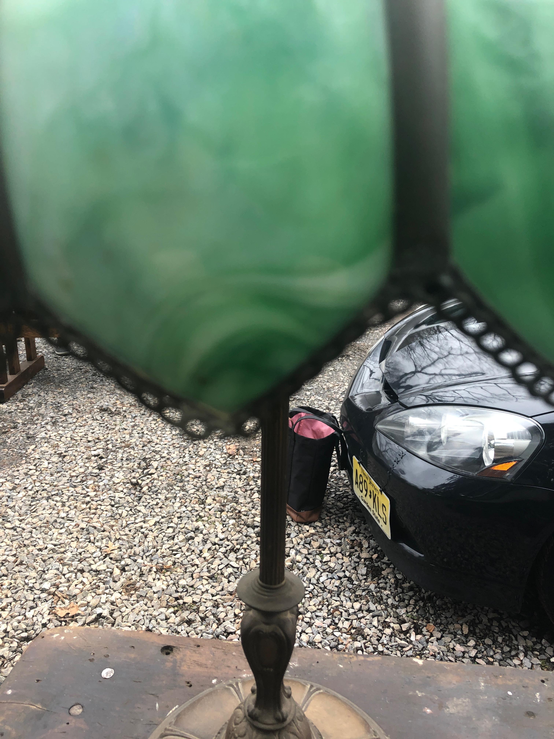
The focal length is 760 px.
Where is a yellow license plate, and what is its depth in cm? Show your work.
Location: (371, 496)
Endpoints: (352, 457), (390, 537)
Size in pixels = √((390 - 352)² + (537 - 457)²) = 89 px
Actual size ≈ 26.0 cm
Depth = focal length × actual size / size in pixels = 760 × 26.0 / 89 = 222.0 cm
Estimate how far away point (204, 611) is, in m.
2.271
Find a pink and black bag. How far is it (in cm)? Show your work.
Location: (310, 460)
Endpoints: (303, 522), (316, 408)
Size in pixels = √((316 - 303)² + (522 - 408)²) = 115 px
Actual size ≈ 38.9 cm
Depth = focal length × actual size / size in pixels = 760 × 38.9 / 115 = 257.1 cm
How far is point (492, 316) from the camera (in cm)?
96.0
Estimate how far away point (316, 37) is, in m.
0.911
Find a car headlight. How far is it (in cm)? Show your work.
Location: (465, 438)
Endpoints: (375, 426), (538, 447)
Size in pixels = √((538 - 375)² + (447 - 426)²) = 164 px
Actual size ≈ 42.7 cm
Depth = focal length × actual size / size in pixels = 760 × 42.7 / 164 = 197.9 cm
